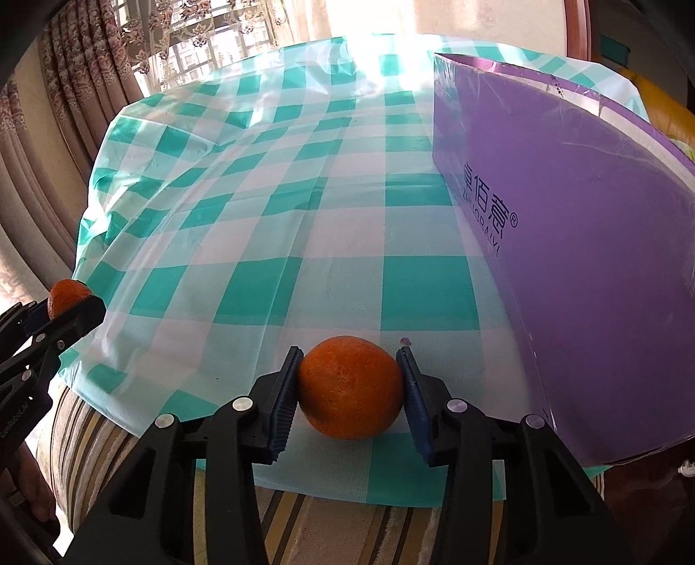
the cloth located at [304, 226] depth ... 21 centimetres.
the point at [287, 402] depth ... 9 centimetres.
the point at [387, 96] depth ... 43 centimetres.
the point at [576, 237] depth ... 6 centimetres.
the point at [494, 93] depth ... 8 centimetres.
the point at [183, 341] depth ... 16 centimetres.
